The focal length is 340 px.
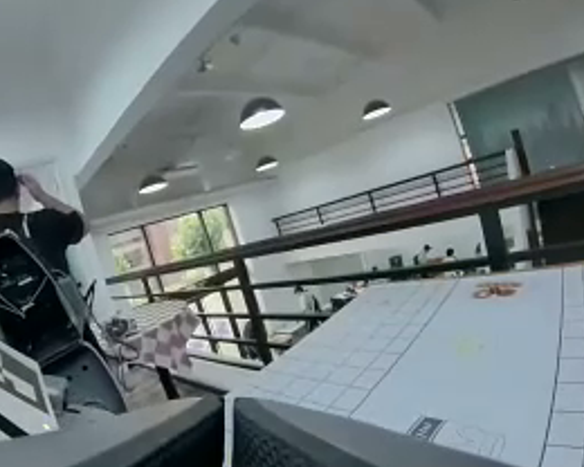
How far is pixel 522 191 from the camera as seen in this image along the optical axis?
963 millimetres

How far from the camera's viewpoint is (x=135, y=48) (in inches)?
75.03

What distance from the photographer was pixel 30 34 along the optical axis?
7.854 feet

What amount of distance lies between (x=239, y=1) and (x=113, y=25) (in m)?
1.219

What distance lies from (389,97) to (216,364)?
5.544 m

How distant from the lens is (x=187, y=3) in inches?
59.93

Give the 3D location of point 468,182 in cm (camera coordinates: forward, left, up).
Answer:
(580.3, -312.4, 88.5)

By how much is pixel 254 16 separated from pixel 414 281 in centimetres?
390.2

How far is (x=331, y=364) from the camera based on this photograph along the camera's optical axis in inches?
29.22

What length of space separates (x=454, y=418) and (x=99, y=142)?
297.7 centimetres

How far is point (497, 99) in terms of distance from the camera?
5242mm

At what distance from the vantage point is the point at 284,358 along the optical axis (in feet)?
2.749

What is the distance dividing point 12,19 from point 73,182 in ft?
5.617

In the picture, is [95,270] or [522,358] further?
[95,270]

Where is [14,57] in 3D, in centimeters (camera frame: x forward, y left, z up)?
(251.3, 272.9, 184.4)

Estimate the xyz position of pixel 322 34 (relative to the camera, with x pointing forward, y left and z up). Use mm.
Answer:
(4632, -515, 2902)

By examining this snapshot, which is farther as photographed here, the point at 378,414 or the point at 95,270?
the point at 95,270

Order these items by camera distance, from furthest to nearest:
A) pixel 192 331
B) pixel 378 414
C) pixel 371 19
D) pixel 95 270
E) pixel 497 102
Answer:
pixel 497 102, pixel 371 19, pixel 95 270, pixel 192 331, pixel 378 414

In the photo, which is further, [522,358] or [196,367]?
[196,367]

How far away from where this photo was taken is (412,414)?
1.641 feet

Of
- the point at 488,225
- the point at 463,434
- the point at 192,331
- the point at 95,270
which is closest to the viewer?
the point at 463,434

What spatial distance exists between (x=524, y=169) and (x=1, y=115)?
7022 millimetres

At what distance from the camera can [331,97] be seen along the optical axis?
21.261 feet
